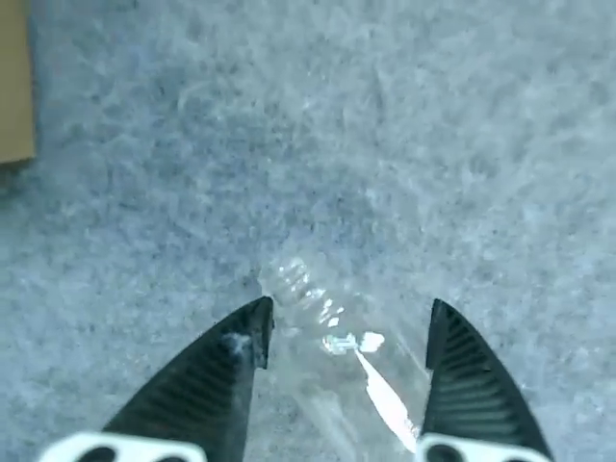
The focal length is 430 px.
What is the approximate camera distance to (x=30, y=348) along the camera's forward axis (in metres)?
0.14

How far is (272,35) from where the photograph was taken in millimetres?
124

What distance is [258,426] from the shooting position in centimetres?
15.5

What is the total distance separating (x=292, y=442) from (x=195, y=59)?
0.13m

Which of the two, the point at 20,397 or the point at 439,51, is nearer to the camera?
the point at 439,51

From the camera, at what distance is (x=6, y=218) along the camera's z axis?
0.13 m

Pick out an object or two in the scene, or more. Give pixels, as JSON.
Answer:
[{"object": "clear uncapped bottle", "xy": [337, 361]}]

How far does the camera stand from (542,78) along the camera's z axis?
0.13 meters

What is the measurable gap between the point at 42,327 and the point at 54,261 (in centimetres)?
2.4

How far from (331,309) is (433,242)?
40 millimetres

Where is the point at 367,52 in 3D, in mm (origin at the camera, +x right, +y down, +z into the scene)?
(14, -52, 126)

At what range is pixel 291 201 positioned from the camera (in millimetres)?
135

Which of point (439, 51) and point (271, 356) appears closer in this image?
point (439, 51)

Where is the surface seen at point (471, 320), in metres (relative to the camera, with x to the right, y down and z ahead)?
(0.052, 0.031, 0.149)

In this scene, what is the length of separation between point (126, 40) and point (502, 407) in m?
0.13

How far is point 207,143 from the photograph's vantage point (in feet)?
0.43

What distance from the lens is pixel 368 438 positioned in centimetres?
15.8
